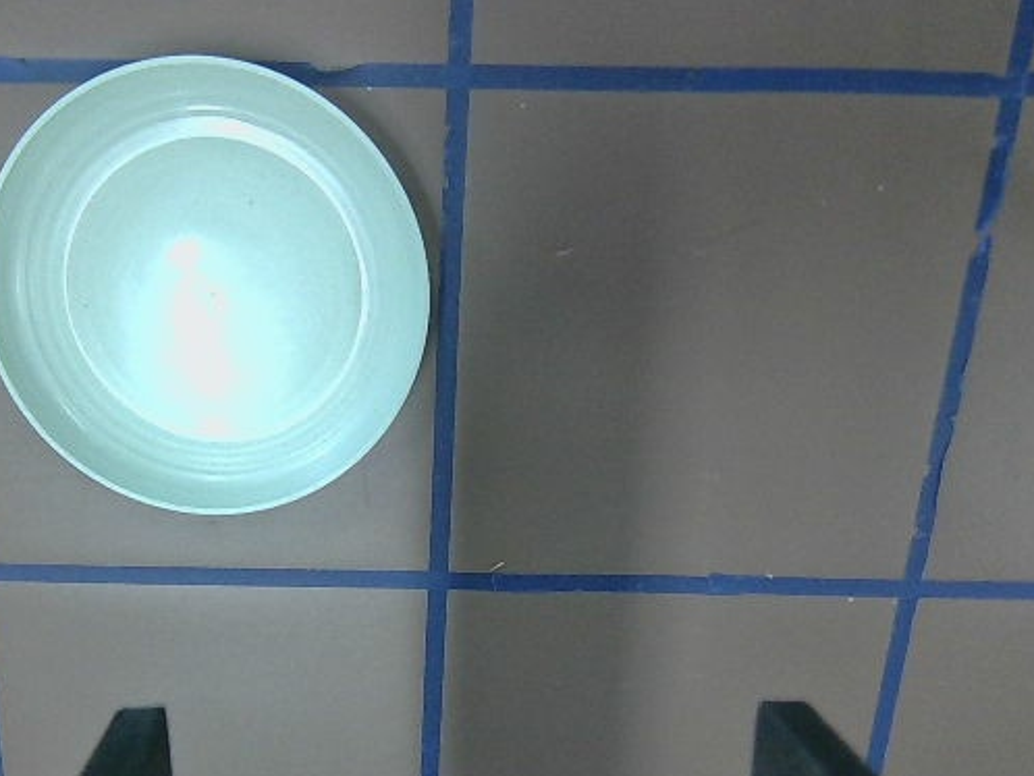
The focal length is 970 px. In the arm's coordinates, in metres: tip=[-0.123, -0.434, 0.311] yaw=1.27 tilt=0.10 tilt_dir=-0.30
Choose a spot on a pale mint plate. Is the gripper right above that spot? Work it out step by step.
Pale mint plate: at (204, 274)
Where the gripper would land: (427, 371)
Offset right in the image: about -0.101 m
Offset up in the image: about 0.047 m
Image right, in the arm's axes = (cos(yaw), sin(yaw)) = (cos(1.27), sin(1.27)) = (0.296, 0.955)
Image up, in the arm's axes = (-sin(yaw), cos(yaw)) = (-0.955, 0.296)
Move = offset right * image right + offset up * image up = -0.101 * (0.296, 0.955) + 0.047 * (-0.955, 0.296) = (-0.075, -0.083) m
Goal = tip + move = (-0.123, -0.434) + (-0.075, -0.083) = (-0.198, -0.517) m
Distance to move = sqrt((-0.075)^2 + (-0.083)^2) = 0.112 m
Lined up (within 0.02 m)? 0.112 >= 0.02, so no
